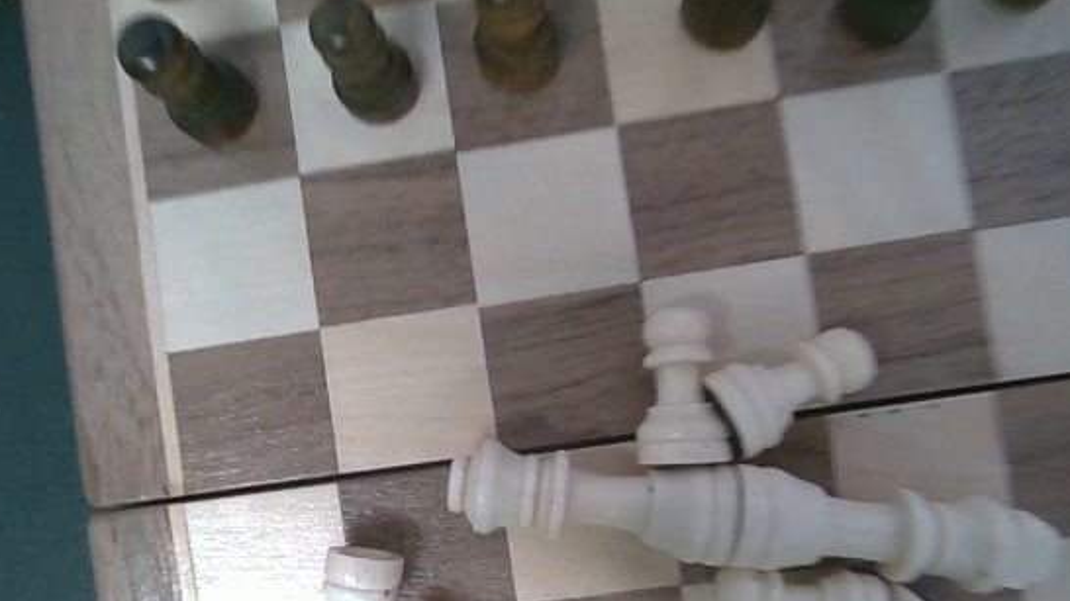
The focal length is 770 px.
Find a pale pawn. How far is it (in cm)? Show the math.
Location: (835, 363)
Edges: (727, 418), (866, 341)
Size in the image = sqrt((866 - 727)^2 + (418 - 341)^2) = 159 px
True size: about 2.8 cm
Distance from the camera = focal length * true size / size in the image = 770 * 2.8 / 159 = 13.6 cm
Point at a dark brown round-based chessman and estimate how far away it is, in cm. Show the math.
Location: (208, 96)
Edges: (132, 23), (241, 132)
Size in the image = sqrt((241 - 132)^2 + (132 - 23)^2) = 154 px
True size: about 2.7 cm
Distance from the camera = focal length * true size / size in the image = 770 * 2.7 / 154 = 13.5 cm
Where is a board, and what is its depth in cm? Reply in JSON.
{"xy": [365, 298], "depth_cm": 14.6}
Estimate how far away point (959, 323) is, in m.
0.139
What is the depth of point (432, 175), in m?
0.145
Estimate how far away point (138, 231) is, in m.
0.149
